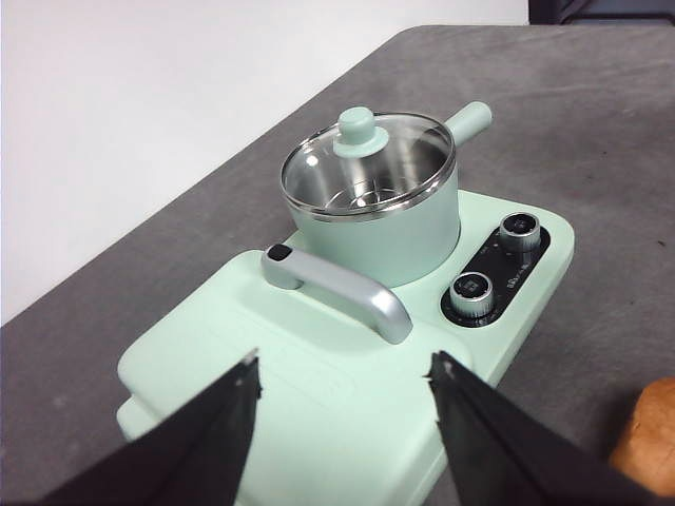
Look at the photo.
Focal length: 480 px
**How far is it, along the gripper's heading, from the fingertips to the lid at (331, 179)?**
38.1 centimeters

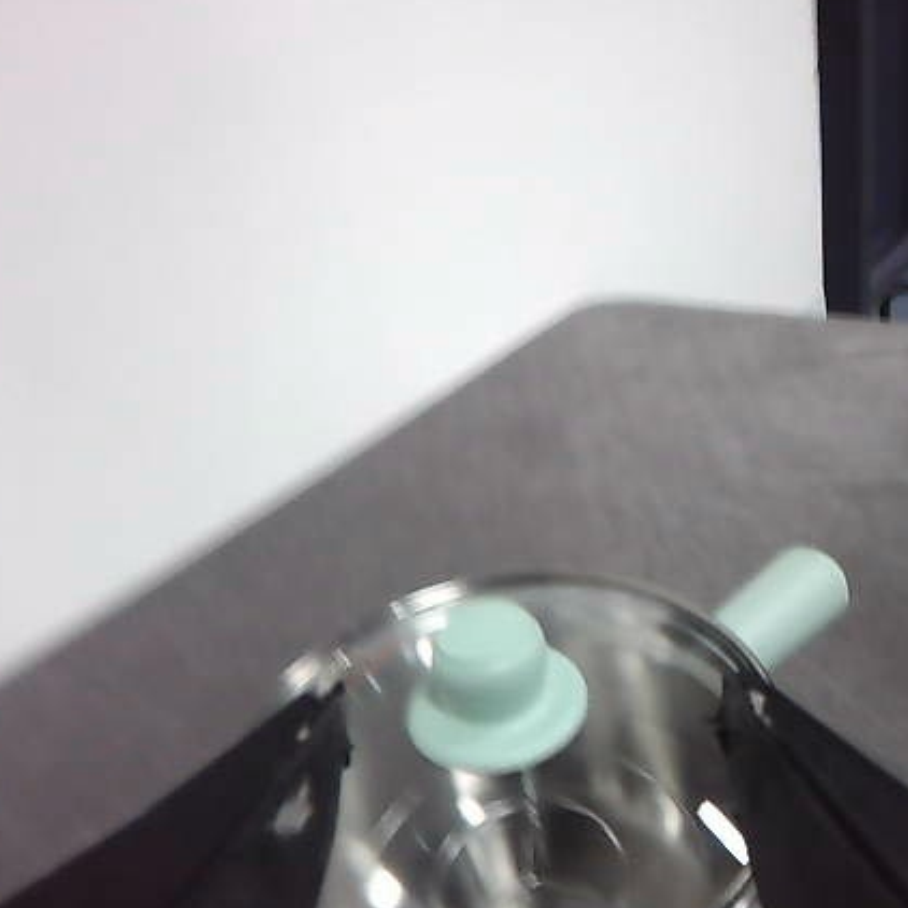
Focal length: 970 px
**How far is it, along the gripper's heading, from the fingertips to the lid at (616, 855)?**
15.5 centimeters

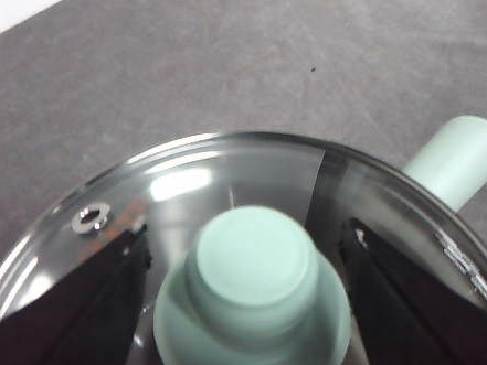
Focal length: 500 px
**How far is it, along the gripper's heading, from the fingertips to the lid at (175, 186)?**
7.1 centimeters

